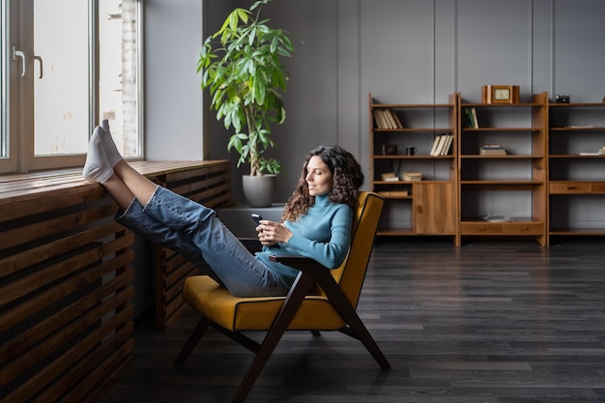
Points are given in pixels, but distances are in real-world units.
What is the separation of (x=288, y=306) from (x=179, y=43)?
131 inches

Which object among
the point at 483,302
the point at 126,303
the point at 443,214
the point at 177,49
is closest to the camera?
the point at 126,303

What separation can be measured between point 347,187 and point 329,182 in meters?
0.10

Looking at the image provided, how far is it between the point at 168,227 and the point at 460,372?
1.47 meters

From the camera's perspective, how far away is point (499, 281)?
5.34 metres

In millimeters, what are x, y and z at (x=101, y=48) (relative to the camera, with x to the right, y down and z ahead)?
(-1331, -1013, 4656)

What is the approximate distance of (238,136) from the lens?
18.5 feet

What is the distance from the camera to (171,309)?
4.06 m

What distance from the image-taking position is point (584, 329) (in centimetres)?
393

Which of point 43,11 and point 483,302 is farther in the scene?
point 483,302

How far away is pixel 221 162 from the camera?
18.7 ft

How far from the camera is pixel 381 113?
7531mm

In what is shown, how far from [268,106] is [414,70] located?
283cm

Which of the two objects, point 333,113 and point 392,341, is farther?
point 333,113

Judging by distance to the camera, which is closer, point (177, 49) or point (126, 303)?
point (126, 303)

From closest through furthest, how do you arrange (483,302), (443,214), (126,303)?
(126,303) → (483,302) → (443,214)

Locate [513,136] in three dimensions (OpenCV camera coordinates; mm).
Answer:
(2336, -716, 7762)

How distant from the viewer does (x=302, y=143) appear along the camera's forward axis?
7.88 metres

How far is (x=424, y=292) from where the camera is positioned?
4961 millimetres

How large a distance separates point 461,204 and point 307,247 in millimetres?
5096

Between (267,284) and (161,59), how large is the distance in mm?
3142

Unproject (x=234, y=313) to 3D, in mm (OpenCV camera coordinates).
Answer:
(-273, 449, 2812)

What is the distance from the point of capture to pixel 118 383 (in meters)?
3.07
